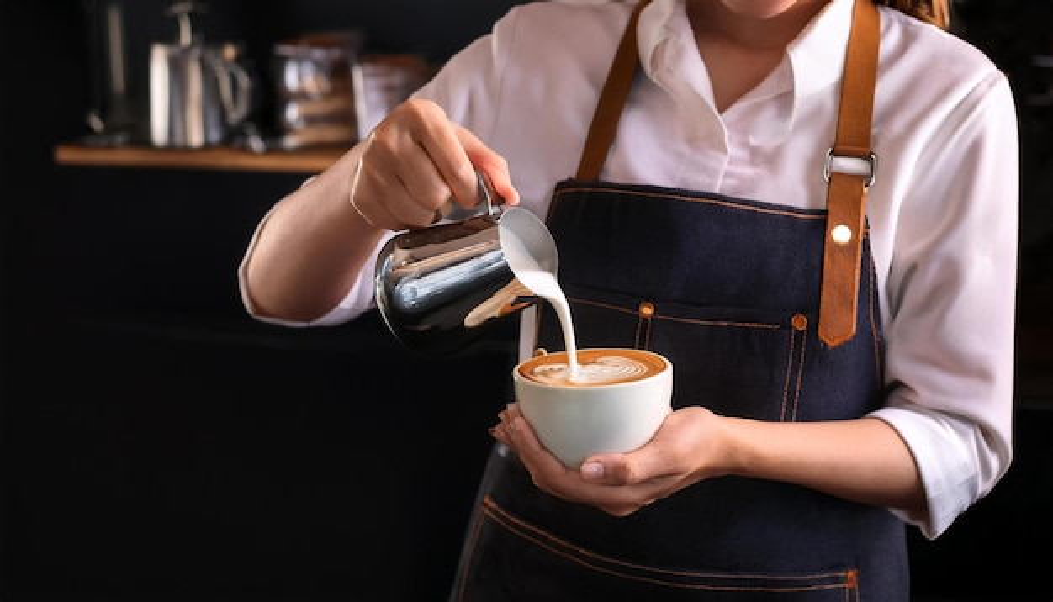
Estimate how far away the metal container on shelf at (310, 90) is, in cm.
291.0
